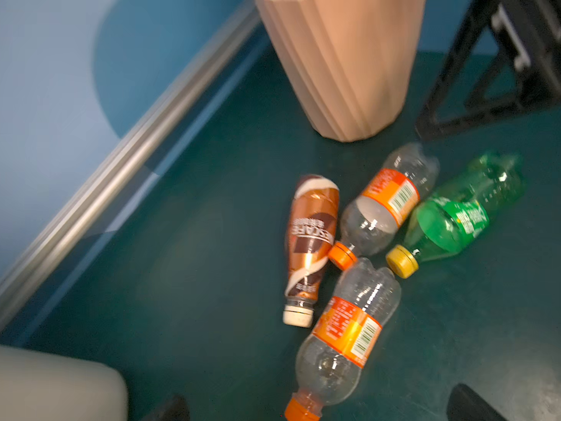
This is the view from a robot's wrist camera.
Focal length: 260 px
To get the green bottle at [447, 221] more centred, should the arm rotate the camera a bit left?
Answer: no
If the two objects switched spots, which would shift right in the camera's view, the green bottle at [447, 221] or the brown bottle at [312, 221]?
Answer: the brown bottle
